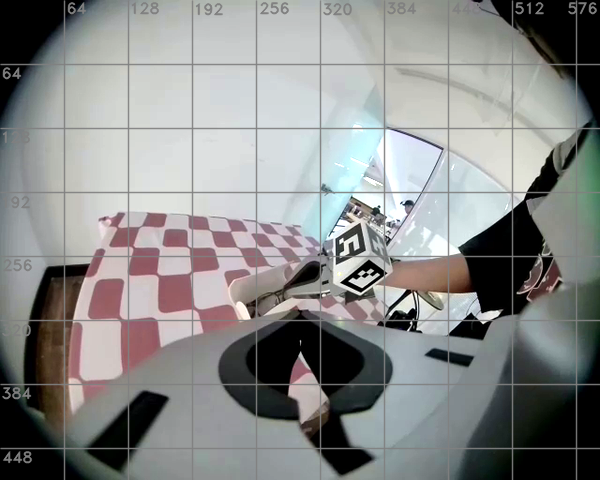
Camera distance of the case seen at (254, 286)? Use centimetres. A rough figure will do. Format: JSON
{"estimate_cm": 28}

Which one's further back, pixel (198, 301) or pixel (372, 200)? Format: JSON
{"estimate": "pixel (372, 200)"}

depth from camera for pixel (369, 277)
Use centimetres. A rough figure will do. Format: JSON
{"estimate_cm": 18}

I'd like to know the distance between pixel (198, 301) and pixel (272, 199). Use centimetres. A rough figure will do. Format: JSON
{"estimate_cm": 120}

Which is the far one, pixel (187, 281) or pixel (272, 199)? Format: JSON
{"estimate": "pixel (272, 199)"}

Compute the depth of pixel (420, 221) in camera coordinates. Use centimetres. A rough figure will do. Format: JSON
{"estimate_cm": 153}

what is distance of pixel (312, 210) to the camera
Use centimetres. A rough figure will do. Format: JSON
{"estimate_cm": 170}

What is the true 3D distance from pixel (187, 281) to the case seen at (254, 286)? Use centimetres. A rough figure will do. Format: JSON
{"estimate_cm": 14}

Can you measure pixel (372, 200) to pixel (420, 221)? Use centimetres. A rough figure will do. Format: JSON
{"estimate_cm": 159}

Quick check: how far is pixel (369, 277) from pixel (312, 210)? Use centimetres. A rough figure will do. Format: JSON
{"estimate_cm": 158}

